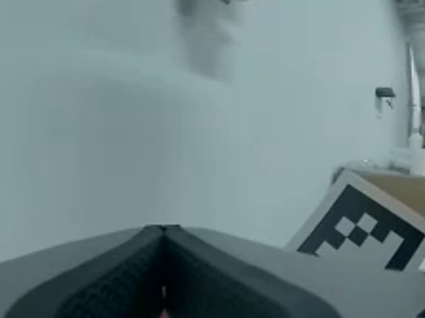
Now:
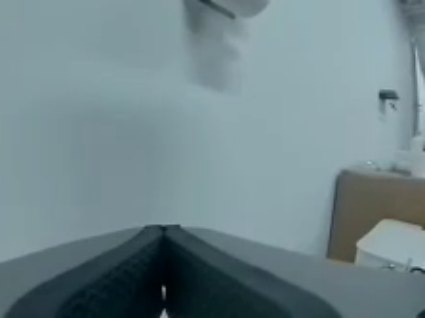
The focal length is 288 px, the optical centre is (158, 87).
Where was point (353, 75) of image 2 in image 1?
[351, 70]
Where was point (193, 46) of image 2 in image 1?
[185, 31]
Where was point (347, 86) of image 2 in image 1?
[345, 82]
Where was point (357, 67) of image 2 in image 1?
[355, 63]
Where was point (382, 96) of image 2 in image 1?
[378, 93]
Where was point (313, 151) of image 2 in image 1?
[310, 146]
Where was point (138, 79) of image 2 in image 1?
[124, 61]
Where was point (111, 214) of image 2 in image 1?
[93, 208]
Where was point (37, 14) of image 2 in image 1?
out of view
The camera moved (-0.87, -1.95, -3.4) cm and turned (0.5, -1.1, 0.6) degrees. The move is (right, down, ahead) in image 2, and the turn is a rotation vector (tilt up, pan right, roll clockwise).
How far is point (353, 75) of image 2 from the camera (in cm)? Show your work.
Same point in image 1: (351, 70)
Lens distortion: too large to triangulate
Estimated depth ≈ 117.0 cm
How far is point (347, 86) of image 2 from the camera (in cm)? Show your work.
Same point in image 1: (345, 82)
Lens distortion: too large to triangulate
Estimated depth ≈ 109.6 cm
